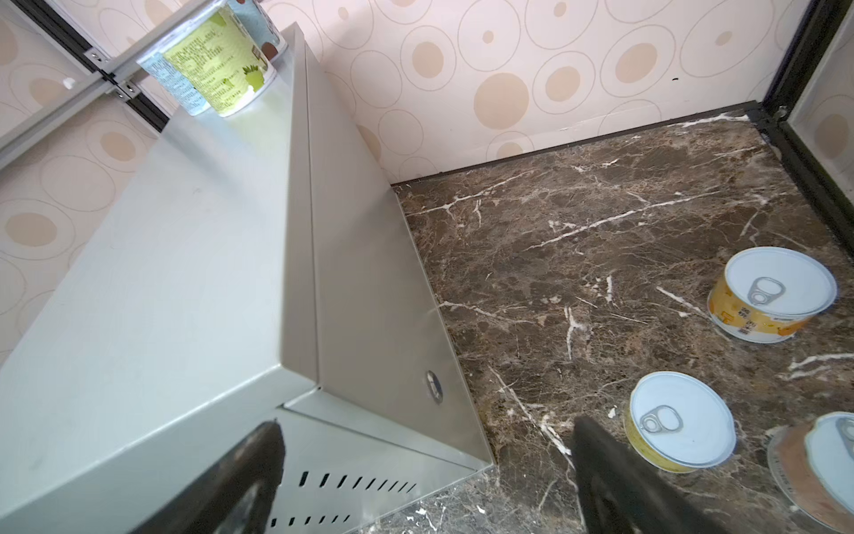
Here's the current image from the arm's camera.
Does reaching the can at (x=677, y=418) mean moving the hand left or right?
a. right b. left
a
Estimate how much forward motion is left before the fingertips come level with the can at (x=677, y=418).
a. 0.01 metres b. 0.06 metres c. 0.12 metres d. 0.03 metres
c
